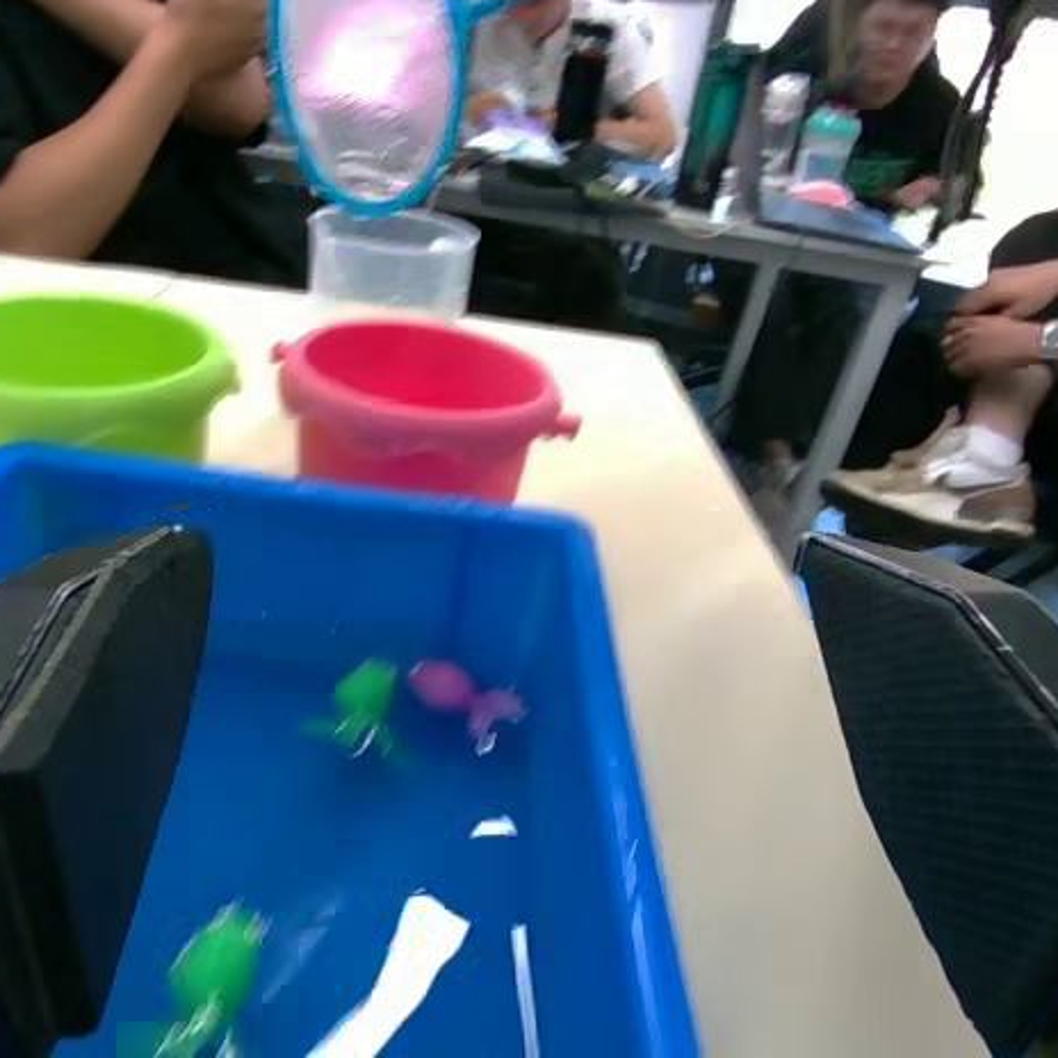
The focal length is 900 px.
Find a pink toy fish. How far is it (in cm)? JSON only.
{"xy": [443, 687], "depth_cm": 30.3}
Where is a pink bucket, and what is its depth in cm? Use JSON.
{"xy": [377, 407], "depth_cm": 32.9}
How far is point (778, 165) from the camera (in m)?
1.492
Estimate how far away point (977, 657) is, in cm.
6.9
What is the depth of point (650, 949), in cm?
16.0
